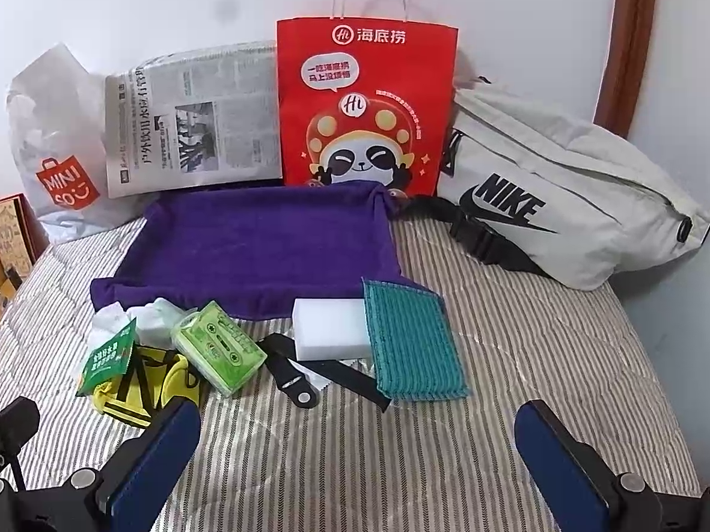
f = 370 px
Q1. Can you estimate how wide the white foam sponge block actually is?
Options: 4.2 inches | 2.6 inches | 1.6 inches | 1.0 inches
A1. 2.6 inches

Q2. Not the pixel distance, the real one: how far is the teal ribbed knitted cloth at <412, 345> from the purple terry towel at <248, 250>?
Options: 10.0 inches | 5.2 inches
A2. 10.0 inches

